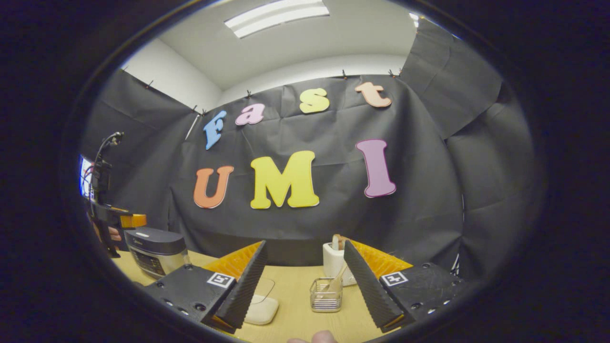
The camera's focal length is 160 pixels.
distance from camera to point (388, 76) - 976 mm
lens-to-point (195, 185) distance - 804 mm
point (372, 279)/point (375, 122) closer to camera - point (372, 279)
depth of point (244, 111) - 1063 mm
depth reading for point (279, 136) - 904 mm
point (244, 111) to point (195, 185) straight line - 742 mm
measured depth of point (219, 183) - 812 mm
